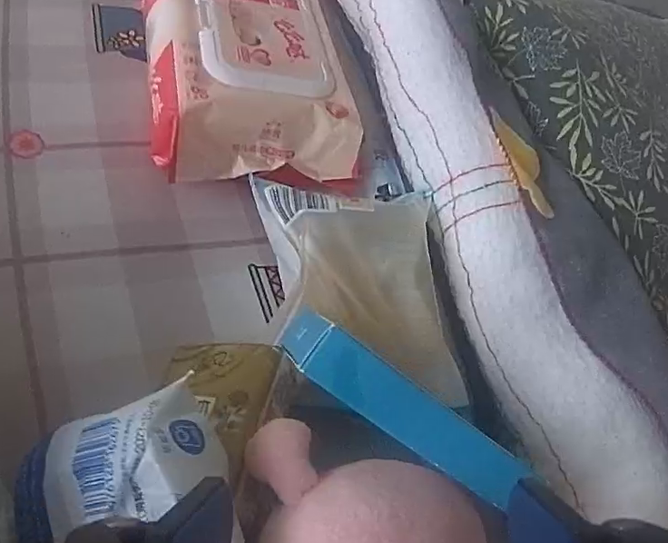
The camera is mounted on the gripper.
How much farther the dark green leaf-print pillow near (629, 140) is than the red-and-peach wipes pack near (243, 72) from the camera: 2.4 inches.
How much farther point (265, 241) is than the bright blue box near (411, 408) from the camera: 5.0 inches.
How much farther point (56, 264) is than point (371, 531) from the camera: 3.9 inches.
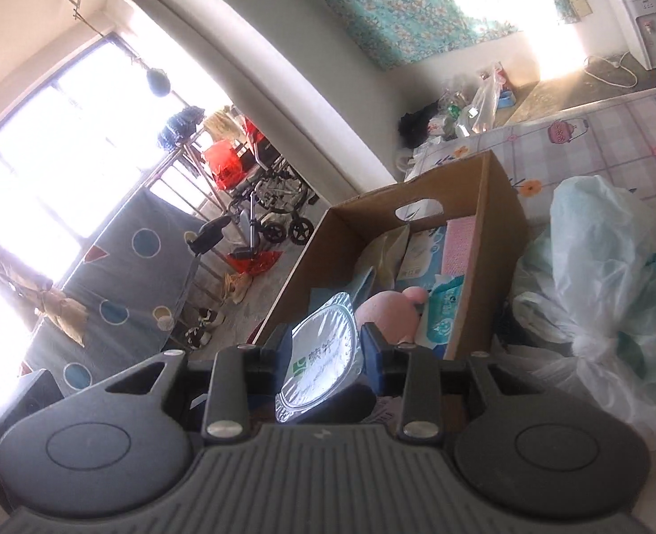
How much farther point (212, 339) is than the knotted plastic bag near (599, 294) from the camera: 80.4 inches.
